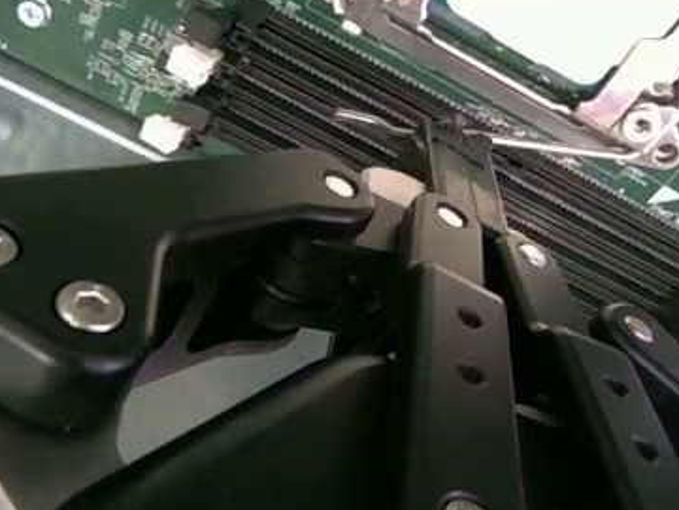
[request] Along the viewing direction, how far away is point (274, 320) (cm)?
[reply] The depth is 11.2 centimeters.
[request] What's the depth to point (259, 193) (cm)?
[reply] Around 10.3 centimeters.
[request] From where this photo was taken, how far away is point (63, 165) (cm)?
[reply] About 17.9 centimeters.
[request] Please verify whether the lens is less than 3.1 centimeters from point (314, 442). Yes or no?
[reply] no
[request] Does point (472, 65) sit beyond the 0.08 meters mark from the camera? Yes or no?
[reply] yes
